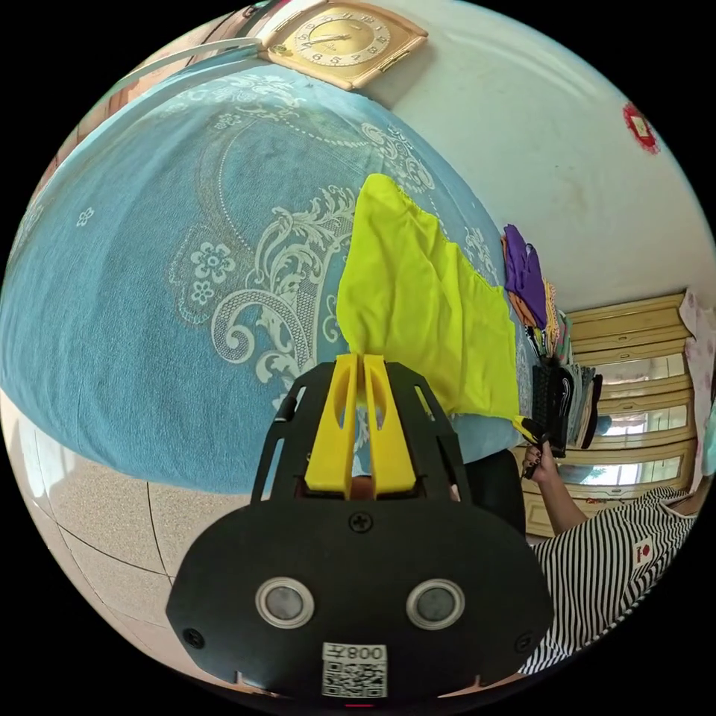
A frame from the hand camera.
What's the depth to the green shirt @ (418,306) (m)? It's 0.289 meters away.
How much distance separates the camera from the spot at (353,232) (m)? Approximately 0.244 meters.
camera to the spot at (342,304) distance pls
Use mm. Its depth is about 224 millimeters.
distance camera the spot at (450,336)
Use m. 0.348 meters.
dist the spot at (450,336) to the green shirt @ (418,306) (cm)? They're about 10.2 centimeters apart.
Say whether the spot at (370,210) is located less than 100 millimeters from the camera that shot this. no
